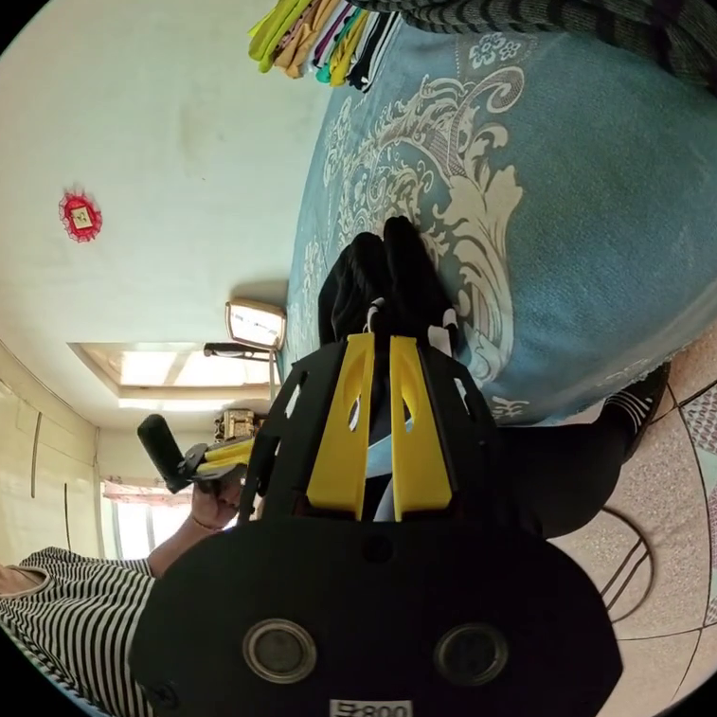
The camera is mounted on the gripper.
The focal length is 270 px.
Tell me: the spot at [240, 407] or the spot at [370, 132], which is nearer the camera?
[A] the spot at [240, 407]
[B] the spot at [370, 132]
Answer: B
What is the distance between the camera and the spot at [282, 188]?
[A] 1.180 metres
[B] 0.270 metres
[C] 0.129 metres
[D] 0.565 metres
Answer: A
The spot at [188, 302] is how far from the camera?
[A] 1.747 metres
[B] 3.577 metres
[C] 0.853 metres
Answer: A
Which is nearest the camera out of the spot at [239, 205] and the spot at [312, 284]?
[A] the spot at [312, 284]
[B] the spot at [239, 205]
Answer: A
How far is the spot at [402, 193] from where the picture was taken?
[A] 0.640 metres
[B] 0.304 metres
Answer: B
